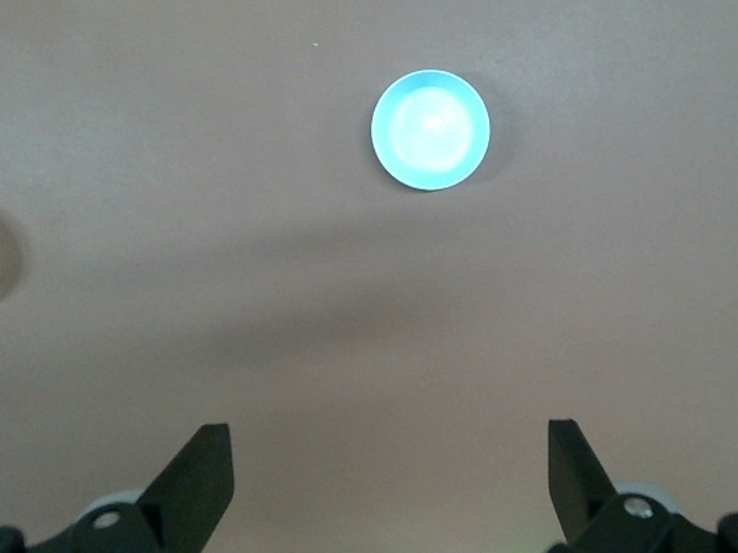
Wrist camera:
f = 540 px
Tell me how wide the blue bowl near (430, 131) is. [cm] 12.4 centimetres
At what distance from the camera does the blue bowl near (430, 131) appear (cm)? 58.0 centimetres
